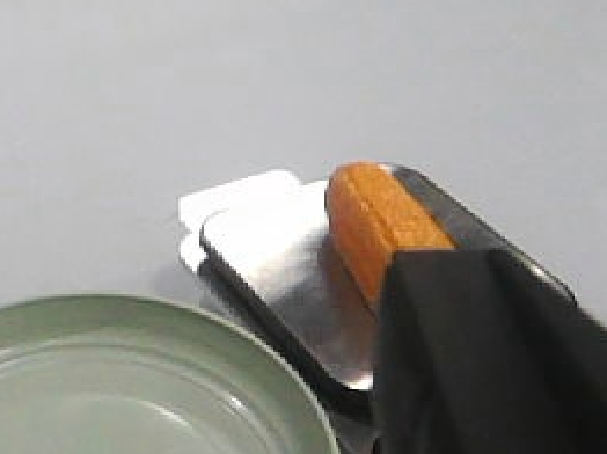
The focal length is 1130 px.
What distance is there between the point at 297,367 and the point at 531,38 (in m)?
0.444

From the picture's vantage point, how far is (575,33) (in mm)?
874

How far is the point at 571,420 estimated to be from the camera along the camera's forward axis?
93 millimetres

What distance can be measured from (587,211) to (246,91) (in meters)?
0.228

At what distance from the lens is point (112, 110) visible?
0.725m

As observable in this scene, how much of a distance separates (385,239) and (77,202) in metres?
0.209

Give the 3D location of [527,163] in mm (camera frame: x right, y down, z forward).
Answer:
(135, -40, 715)

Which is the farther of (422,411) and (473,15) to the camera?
(473,15)

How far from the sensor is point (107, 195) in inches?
25.38

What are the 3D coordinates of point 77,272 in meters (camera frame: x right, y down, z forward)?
(-0.116, 0.024, 0.586)

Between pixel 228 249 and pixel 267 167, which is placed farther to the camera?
pixel 267 167

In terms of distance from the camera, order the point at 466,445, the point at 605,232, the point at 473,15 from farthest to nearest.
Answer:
the point at 473,15 → the point at 605,232 → the point at 466,445

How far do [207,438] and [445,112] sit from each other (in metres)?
0.339

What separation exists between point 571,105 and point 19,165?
368 mm

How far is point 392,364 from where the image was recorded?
11.3cm

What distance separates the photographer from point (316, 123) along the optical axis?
2.396ft

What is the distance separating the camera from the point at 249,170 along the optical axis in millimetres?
680

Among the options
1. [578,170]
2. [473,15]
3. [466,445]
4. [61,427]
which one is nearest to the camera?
[466,445]

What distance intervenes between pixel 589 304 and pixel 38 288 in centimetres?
27.7

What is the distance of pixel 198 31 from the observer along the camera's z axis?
829mm

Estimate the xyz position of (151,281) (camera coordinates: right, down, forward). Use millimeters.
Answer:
(-77, 28, 586)

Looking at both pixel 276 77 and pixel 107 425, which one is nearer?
pixel 107 425

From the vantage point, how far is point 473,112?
0.762m
